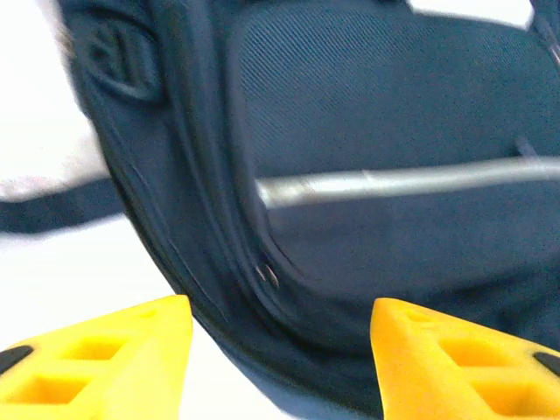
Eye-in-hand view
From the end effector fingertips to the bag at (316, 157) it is 8.3 cm.
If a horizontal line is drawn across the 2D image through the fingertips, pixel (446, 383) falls below it.
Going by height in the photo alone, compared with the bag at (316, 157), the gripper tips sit lower.
